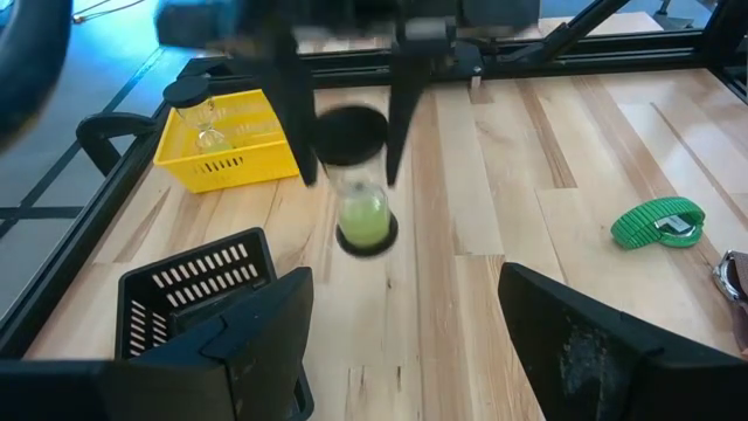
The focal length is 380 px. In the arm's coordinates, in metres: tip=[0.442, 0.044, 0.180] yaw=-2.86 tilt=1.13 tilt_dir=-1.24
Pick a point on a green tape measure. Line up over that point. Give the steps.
Green tape measure: pixel (663, 221)
Where the gripper would land: below the picture
Offset right in the picture ~ 0.225 m
Offset up in the picture ~ 0.167 m
Picture right, in the arm's axes = (cos(yaw), sin(yaw)) = (cos(-2.86), sin(-2.86)) = (-0.961, -0.278)
Picture up, in the arm's axes = (-sin(yaw), cos(yaw)) = (0.278, -0.961)
Move = offset right * picture right + offset up * picture up = 0.225 * (-0.961, -0.278) + 0.167 * (0.278, -0.961) = (-0.170, -0.223) m
Goal = tip + move = (0.442, 0.044) + (-0.170, -0.223) = (0.272, -0.179) m
Distance to move = sqrt((-0.170)**2 + (-0.223)**2) = 0.280 m
Lined up to begin with (within 0.02 m)? 0.280 >= 0.02, so no
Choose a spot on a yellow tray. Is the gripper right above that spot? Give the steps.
Yellow tray: pixel (258, 161)
Where the gripper would land: below the picture
Offset right in the picture ~ -0.151 m
Offset up in the picture ~ 0.254 m
Picture right, in the arm's axes = (cos(yaw), sin(yaw)) = (cos(-2.86), sin(-2.86)) = (-0.961, -0.278)
Picture up, in the arm's axes = (-sin(yaw), cos(yaw)) = (0.278, -0.961)
Move = offset right * picture right + offset up * picture up = -0.151 * (-0.961, -0.278) + 0.254 * (0.278, -0.961) = (0.216, -0.202) m
Goal = tip + move = (0.442, 0.044) + (0.216, -0.202) = (0.658, -0.158) m
Distance to move = sqrt(0.216**2 + (-0.202)**2) = 0.296 m
Lined up (within 0.02 m)? 0.296 >= 0.02, so no
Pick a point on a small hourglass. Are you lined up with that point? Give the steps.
Small hourglass: pixel (188, 97)
Where the gripper would land: below the picture
Offset right in the picture ~ -0.204 m
Offset up in the picture ~ 0.276 m
Picture right, in the arm's axes = (cos(yaw), sin(yaw)) = (cos(-2.86), sin(-2.86)) = (-0.961, -0.278)
Picture up, in the arm's axes = (-sin(yaw), cos(yaw)) = (0.278, -0.961)
Move = offset right * picture right + offset up * picture up = -0.204 * (-0.961, -0.278) + 0.276 * (0.278, -0.961) = (0.273, -0.209) m
Goal = tip + move = (0.442, 0.044) + (0.273, -0.209) = (0.715, -0.165) m
Distance to move = sqrt(0.273**2 + (-0.209)**2) = 0.344 m
Lined up (within 0.02 m)? 0.344 >= 0.02, so no
